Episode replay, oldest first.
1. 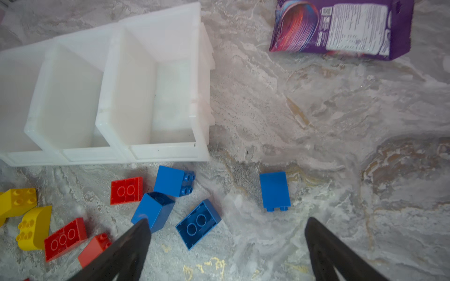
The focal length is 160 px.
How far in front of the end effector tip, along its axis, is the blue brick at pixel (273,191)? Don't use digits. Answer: Eight centimetres.
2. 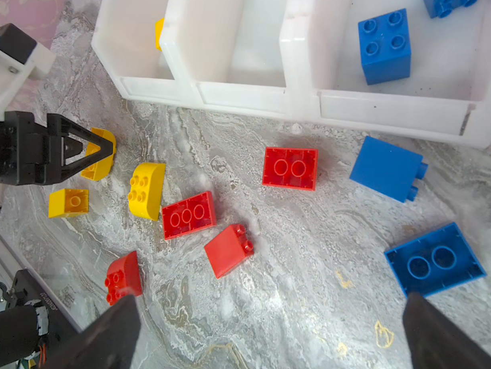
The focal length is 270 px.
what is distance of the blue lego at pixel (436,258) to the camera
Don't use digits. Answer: Seventeen centimetres.
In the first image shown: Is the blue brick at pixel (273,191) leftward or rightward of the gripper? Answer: Right.
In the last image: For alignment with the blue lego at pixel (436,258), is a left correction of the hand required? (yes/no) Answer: No.
